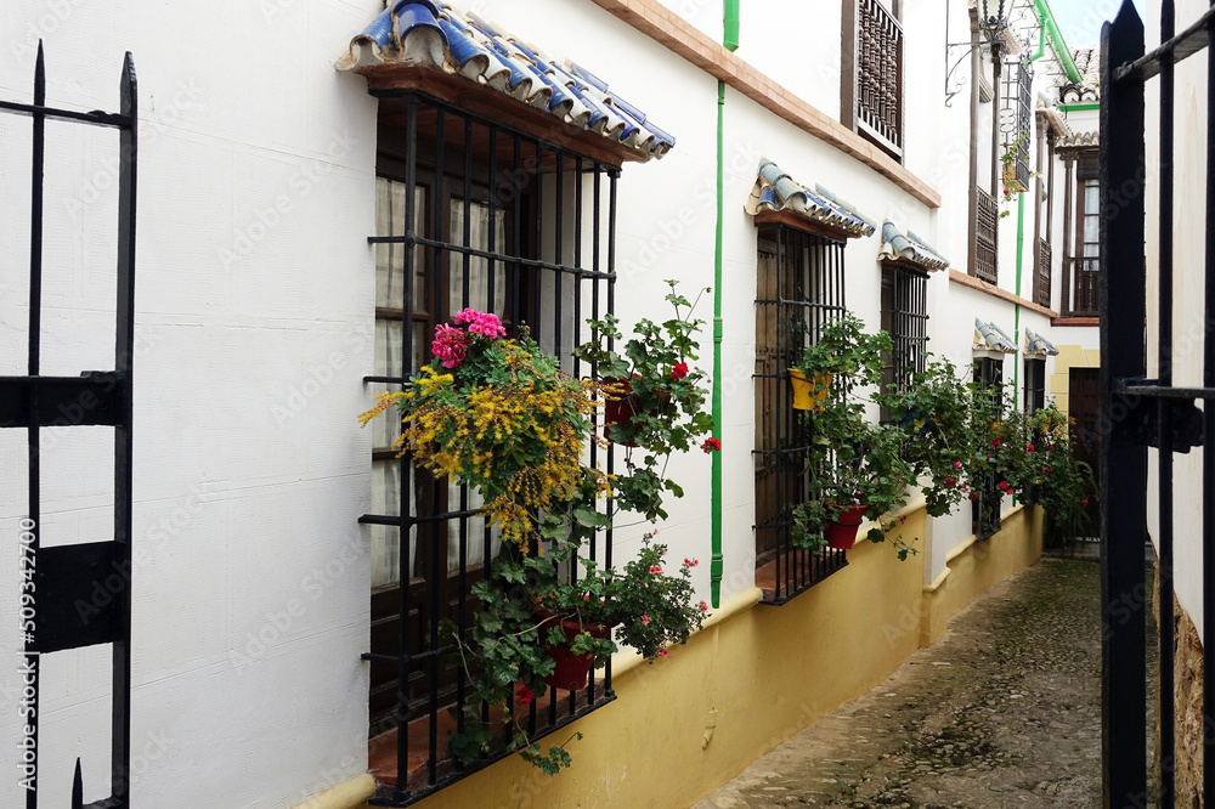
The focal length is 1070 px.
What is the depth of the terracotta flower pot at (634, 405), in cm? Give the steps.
Opposite edges: (633, 373), (633, 447)
Actual span ~ 27.0 cm
Span in the image = 447 - 373 = 74 px
Depth = focal length * actual span / span in the image = 1070 * 27.0 / 74 = 390.4 cm
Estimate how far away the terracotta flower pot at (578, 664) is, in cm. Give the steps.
Opposite edges: (538, 608), (583, 688)
Actual span ~ 30.9 cm
Span in the image = sqrt((583 - 538)**2 + (688 - 608)**2) = 92 px
Depth = focal length * actual span / span in the image = 1070 * 30.9 / 92 = 359.4 cm
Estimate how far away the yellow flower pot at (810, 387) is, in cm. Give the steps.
Opposite edges: (790, 378), (832, 378)
Actual span ~ 24.8 cm
Span in the image = 832 - 790 = 42 px
Depth = focal length * actual span / span in the image = 1070 * 24.8 / 42 = 631.8 cm
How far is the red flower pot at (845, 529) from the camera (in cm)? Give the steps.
Opposite edges: (853, 506), (839, 549)
Actual span ~ 27.6 cm
Span in the image = sqrt((853 - 839)**2 + (549 - 506)**2) = 45 px
Depth = focal length * actual span / span in the image = 1070 * 27.6 / 45 = 656.3 cm
